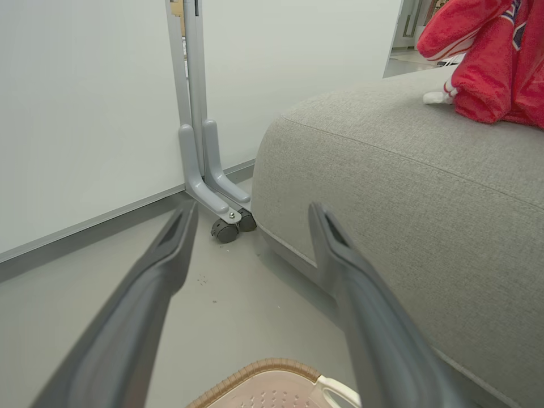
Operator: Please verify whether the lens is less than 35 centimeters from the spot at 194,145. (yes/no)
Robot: No
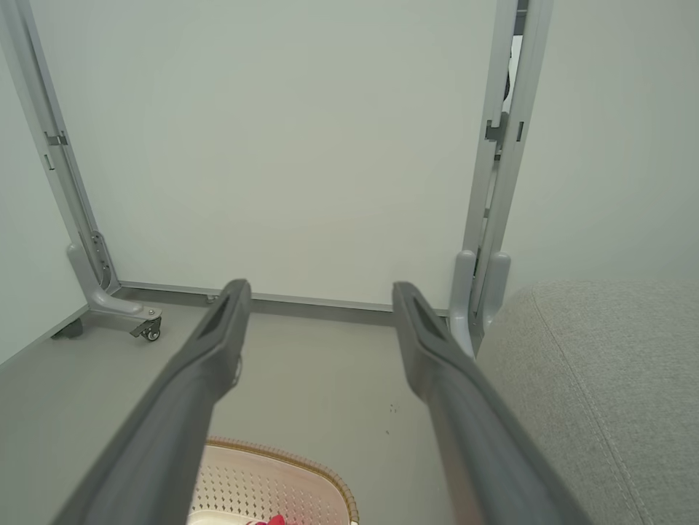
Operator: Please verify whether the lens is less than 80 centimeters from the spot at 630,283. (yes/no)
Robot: Yes
